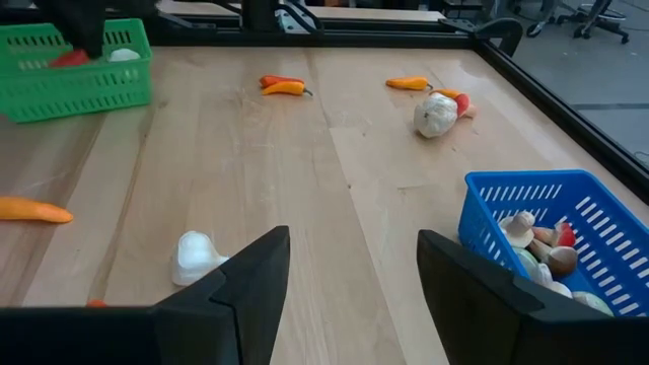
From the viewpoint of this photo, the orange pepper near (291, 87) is 40.3cm away.
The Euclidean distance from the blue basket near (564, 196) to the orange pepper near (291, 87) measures 30.4cm.
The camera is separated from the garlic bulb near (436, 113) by 34.8cm.
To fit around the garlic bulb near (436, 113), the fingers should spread 4.7cm.
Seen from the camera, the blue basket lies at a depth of 27.1cm.
